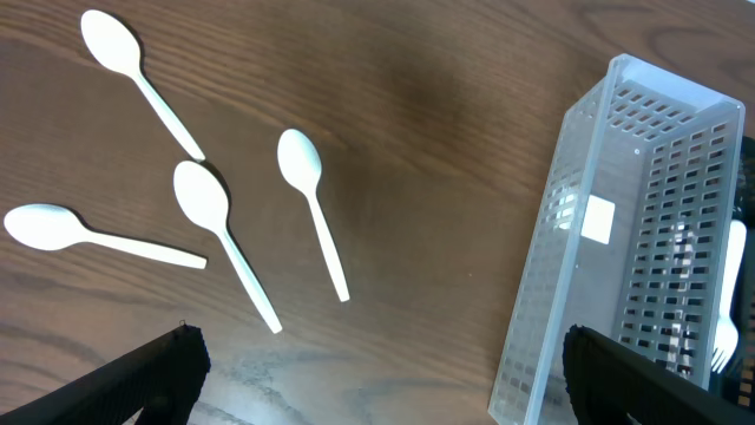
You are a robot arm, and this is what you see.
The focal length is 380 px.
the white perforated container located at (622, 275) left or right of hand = right
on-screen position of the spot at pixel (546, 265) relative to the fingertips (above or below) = above
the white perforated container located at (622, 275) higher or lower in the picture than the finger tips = higher
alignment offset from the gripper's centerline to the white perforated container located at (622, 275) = right by 24.5 centimetres and down by 15.4 centimetres
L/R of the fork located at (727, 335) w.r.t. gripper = right
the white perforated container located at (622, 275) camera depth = 38.4 centimetres
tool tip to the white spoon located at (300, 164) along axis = 27.0 centimetres
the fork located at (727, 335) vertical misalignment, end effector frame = down by 19.9 centimetres
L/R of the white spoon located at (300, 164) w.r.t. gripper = left
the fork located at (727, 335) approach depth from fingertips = 21.1 centimetres
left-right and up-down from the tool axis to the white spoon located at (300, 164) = left by 7.4 centimetres and down by 4.5 centimetres
